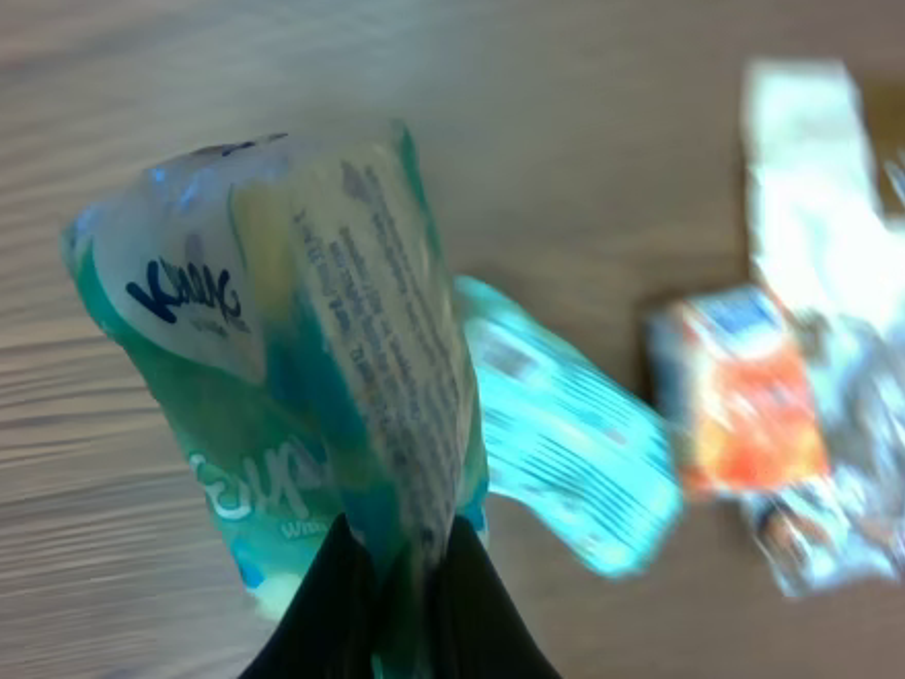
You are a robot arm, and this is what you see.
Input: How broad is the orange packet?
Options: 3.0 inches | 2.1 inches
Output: 2.1 inches
